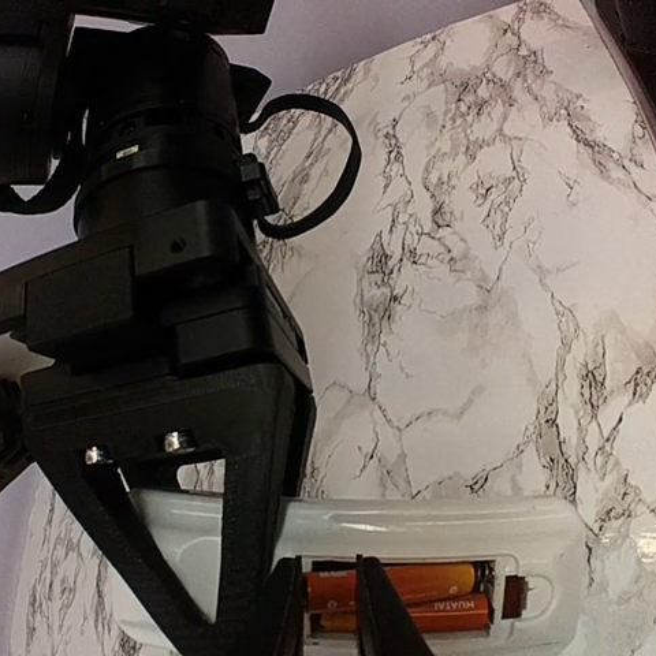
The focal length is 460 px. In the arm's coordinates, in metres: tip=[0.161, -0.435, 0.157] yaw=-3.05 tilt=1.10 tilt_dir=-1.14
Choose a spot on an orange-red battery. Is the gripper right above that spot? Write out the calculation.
Orange-red battery: at (420, 584)
Where the gripper would land: (345, 578)
Offset right in the image ≈ 0.014 m
Offset up in the image ≈ -0.002 m
Image right, in the arm's axes = (cos(yaw), sin(yaw)) = (cos(-3.05), sin(-3.05)) = (-0.996, -0.091)
Image up, in the arm's axes = (-sin(yaw), cos(yaw)) = (0.091, -0.996)
Move = offset right × image right + offset up × image up = 0.014 × (-0.996, -0.091) + (-0.002) × (0.091, -0.996) = (-0.014, 0.001) m
New position = tip + move = (0.161, -0.435) + (-0.014, 0.001) = (0.147, -0.434) m
Length of the move = √((-0.014)² + 0.001²) = 0.014 m
Lined up (within 0.02 m)? 0.014 < 0.02, so yes
